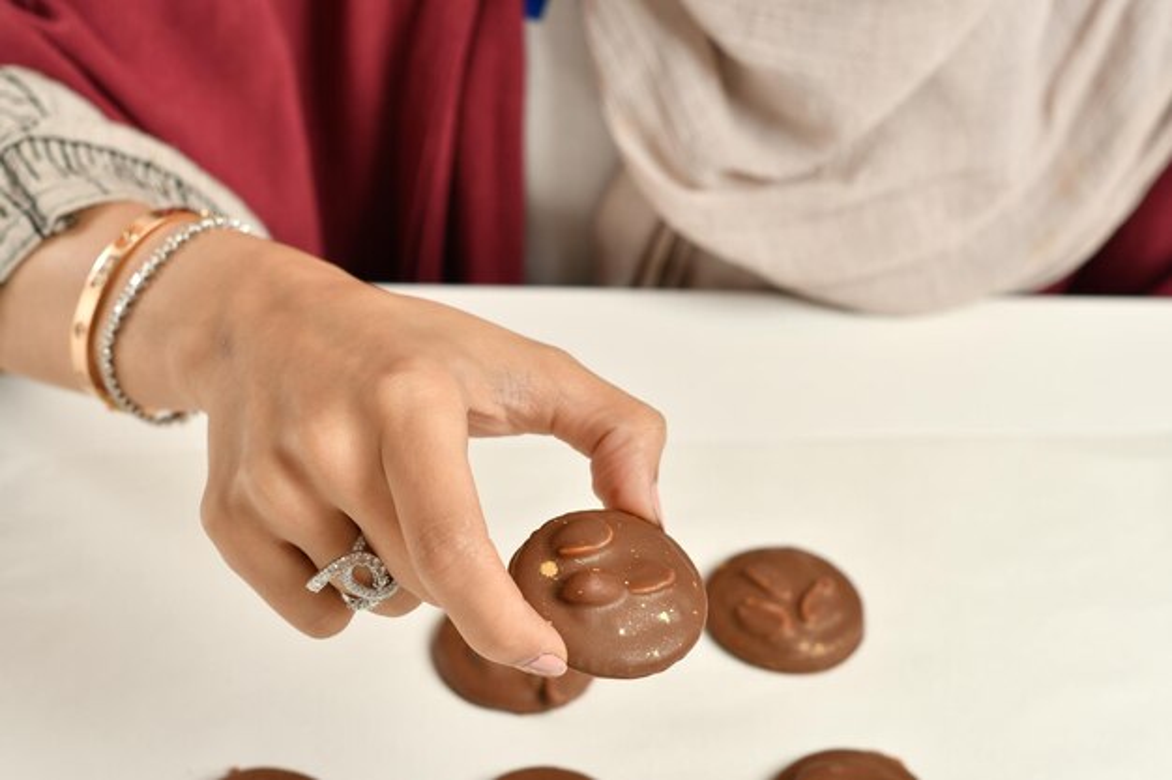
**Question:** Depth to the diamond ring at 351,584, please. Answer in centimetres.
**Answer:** From where the picture was taken, the diamond ring at 351,584 is about 47.4 cm away.

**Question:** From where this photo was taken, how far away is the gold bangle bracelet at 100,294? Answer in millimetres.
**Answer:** The gold bangle bracelet at 100,294 is at a depth of 531 mm.

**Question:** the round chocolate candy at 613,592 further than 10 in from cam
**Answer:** Yes.

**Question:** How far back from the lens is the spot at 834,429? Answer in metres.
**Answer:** From the lens, the spot at 834,429 is about 0.653 m away.

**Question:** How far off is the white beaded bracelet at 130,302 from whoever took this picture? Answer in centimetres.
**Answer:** Seen from the camera, the white beaded bracelet at 130,302 lies at a depth of 52.4 cm.

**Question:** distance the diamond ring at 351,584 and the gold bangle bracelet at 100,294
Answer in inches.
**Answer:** The straight-line distance between the diamond ring at 351,584 and the gold bangle bracelet at 100,294 is 5.0 in.

